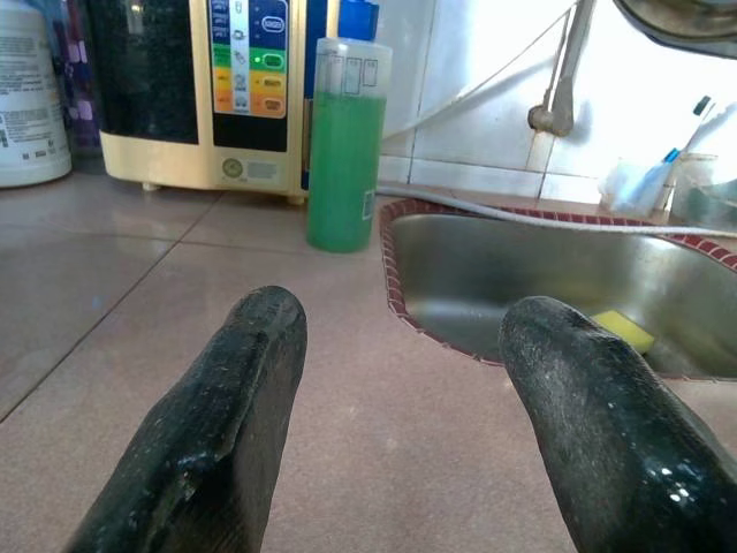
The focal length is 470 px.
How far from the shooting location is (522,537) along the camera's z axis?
187mm

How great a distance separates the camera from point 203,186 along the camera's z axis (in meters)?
0.463

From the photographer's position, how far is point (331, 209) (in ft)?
1.295

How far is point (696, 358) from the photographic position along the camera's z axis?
0.552 metres

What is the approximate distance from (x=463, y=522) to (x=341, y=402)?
0.278ft

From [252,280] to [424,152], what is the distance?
36.4 centimetres

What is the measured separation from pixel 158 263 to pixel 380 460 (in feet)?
0.807

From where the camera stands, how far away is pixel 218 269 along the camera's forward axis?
1.195ft

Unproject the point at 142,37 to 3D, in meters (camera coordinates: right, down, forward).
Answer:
(-0.204, -0.208, 0.406)

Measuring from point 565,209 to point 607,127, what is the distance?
0.122 metres

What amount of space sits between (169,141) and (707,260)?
0.617m

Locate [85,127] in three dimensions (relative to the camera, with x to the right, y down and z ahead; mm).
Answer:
(-317, -161, 507)

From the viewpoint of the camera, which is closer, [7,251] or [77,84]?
[7,251]

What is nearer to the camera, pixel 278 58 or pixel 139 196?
pixel 278 58

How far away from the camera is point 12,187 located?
456 mm

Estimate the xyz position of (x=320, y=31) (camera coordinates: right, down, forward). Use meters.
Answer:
(-0.047, -0.213, 0.406)

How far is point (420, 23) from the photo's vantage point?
566 mm

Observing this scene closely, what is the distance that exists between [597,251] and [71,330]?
1.910 feet

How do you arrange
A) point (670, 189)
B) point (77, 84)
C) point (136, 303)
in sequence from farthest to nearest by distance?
1. point (670, 189)
2. point (77, 84)
3. point (136, 303)

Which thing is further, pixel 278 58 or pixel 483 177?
pixel 483 177

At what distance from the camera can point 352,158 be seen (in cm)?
37.7

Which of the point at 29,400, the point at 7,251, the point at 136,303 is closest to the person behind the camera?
the point at 29,400

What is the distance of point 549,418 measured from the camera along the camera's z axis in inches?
3.30
